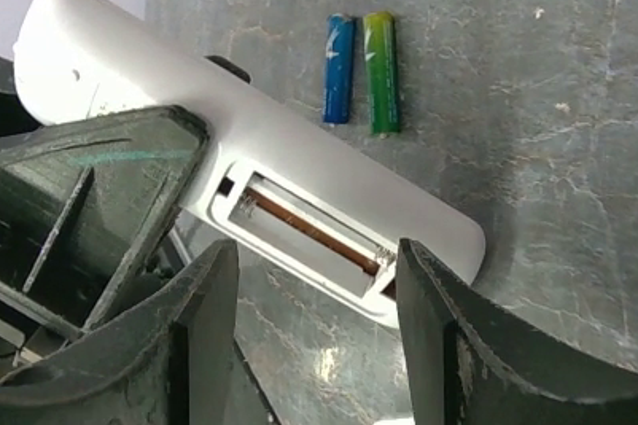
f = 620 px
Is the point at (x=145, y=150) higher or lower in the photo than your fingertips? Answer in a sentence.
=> In the photo, the point at (x=145, y=150) appears higher than the fingertips.
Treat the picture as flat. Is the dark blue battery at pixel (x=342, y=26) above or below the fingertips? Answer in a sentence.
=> The dark blue battery at pixel (x=342, y=26) appears above the fingertips in the picture.
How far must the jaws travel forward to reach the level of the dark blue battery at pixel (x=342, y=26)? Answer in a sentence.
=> In the gripper's forward direction, the gap from the tips to the dark blue battery at pixel (x=342, y=26) measures 11.5 cm.
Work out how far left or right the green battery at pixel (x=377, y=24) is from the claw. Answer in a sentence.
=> Measured sideways from the fingers, the position of the green battery at pixel (x=377, y=24) is 2.2 cm right.
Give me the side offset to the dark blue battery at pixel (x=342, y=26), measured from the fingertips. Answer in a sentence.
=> For the fingers to line up with the dark blue battery at pixel (x=342, y=26), the hand should shift 1.1 cm right.
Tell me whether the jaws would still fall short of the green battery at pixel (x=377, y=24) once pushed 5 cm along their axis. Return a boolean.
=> True
